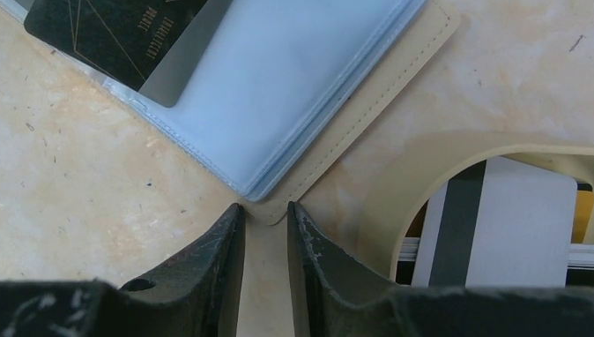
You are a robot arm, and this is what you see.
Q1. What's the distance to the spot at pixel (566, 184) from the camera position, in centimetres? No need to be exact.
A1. 15 centimetres

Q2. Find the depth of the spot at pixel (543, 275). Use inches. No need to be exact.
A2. 6 inches

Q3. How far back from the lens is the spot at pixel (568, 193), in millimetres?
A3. 145 millimetres

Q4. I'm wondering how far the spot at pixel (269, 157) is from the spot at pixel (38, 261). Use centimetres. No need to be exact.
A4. 10 centimetres

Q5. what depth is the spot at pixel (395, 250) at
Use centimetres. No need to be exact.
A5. 11 centimetres

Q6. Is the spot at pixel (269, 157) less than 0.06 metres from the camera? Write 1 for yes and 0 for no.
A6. 0

